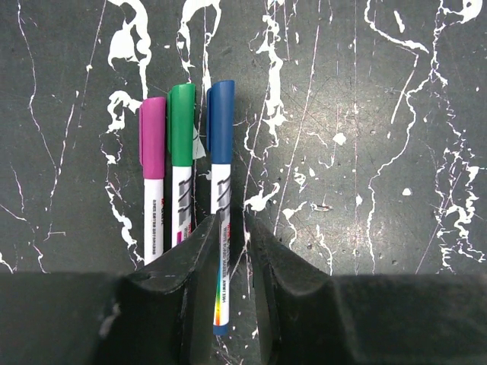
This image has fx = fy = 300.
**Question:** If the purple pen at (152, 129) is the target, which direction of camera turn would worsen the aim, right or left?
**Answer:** right

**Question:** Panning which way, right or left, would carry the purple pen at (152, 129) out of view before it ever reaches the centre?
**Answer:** right

